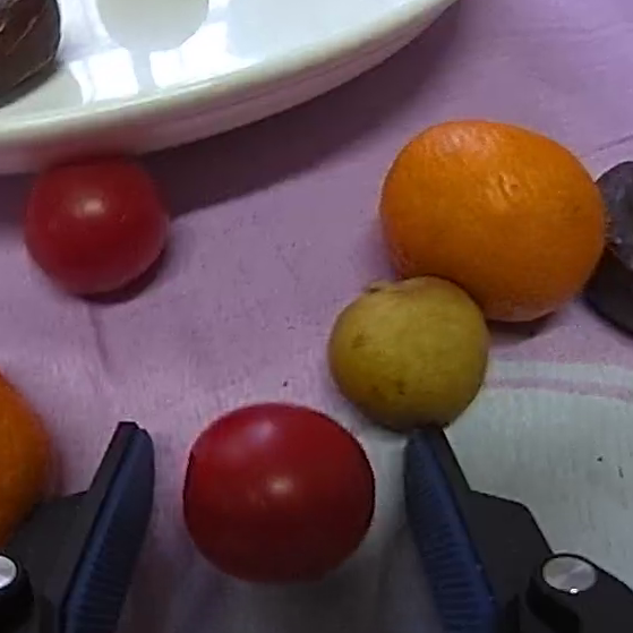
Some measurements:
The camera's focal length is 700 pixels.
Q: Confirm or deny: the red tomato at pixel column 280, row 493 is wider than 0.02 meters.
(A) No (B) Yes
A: (B) Yes
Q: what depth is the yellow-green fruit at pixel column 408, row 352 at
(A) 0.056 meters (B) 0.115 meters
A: (B) 0.115 meters
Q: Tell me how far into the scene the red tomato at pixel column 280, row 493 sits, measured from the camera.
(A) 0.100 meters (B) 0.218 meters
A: (A) 0.100 meters
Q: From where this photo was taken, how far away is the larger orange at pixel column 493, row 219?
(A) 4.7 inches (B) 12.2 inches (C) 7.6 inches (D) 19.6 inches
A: (A) 4.7 inches
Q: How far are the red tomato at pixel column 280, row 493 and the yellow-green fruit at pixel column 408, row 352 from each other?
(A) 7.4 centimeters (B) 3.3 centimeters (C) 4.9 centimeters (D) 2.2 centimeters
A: (B) 3.3 centimeters
